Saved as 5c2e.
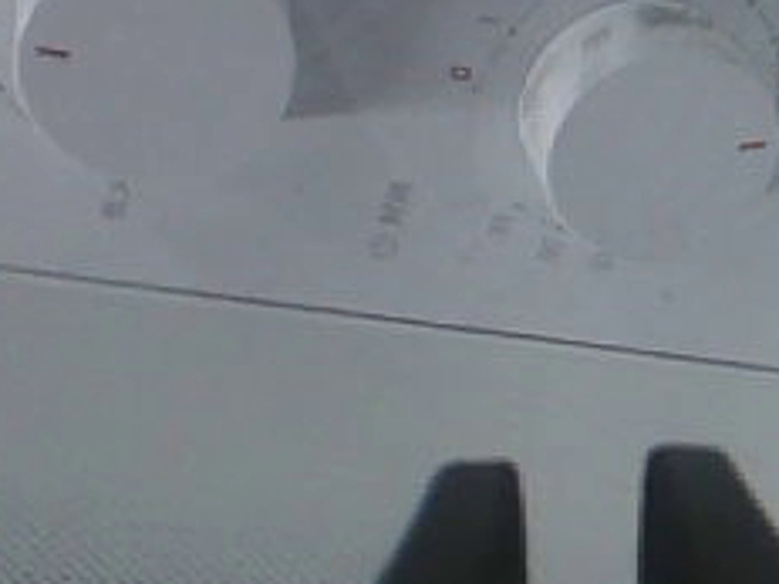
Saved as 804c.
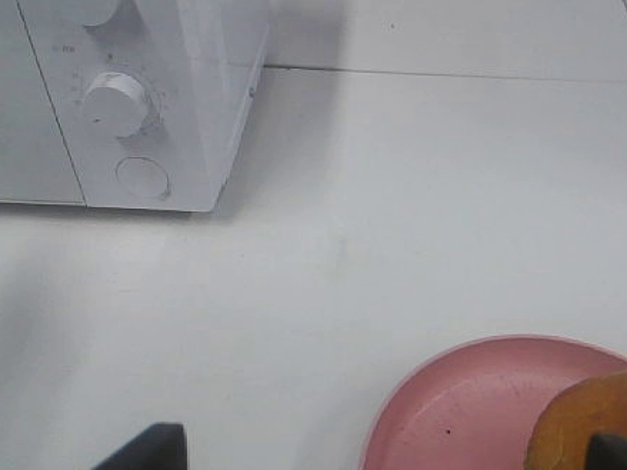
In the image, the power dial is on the left.
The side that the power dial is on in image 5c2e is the right.
